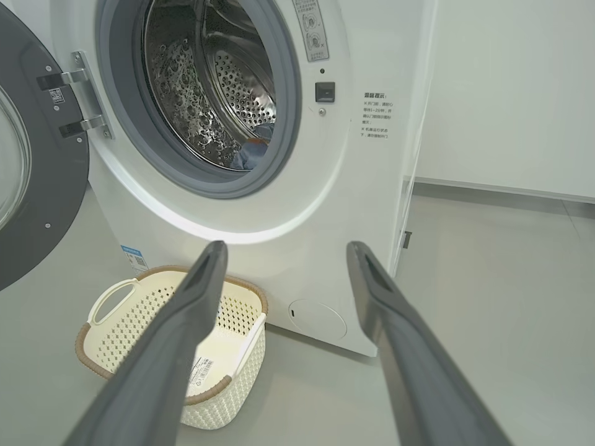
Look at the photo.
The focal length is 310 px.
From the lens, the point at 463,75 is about 836 millimetres away.
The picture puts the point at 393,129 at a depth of 333 millimetres.
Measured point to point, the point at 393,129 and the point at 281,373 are 460 millimetres apart.
